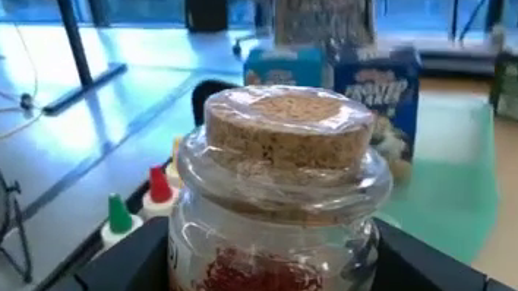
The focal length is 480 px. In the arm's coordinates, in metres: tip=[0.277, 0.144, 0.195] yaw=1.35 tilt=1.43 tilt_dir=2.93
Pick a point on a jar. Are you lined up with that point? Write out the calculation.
Jar: pixel (274, 239)
Where the gripper would land if lowered vertically: (261, 237)
Error right in the image ≈ 0.001 m
Error up in the image ≈ -0.025 m
Image right, in the arm's axes = (cos(yaw), sin(yaw)) = (cos(1.35), sin(1.35)) = (0.219, 0.976)
Image up, in the arm's axes = (-sin(yaw), cos(yaw)) = (-0.976, 0.219)
Move = error right * image right + error up * image up = 0.001 * (0.219, 0.976) + (-0.025) * (-0.976, 0.219) = (0.025, -0.004) m
New position = tip + move = (0.277, 0.144) + (0.025, -0.004) = (0.302, 0.140) m
Distance to move = sqrt(0.025^2 + (-0.004)^2) = 0.025 m
Lined up (within 0.02 m)? 0.025 >= 0.02, so no
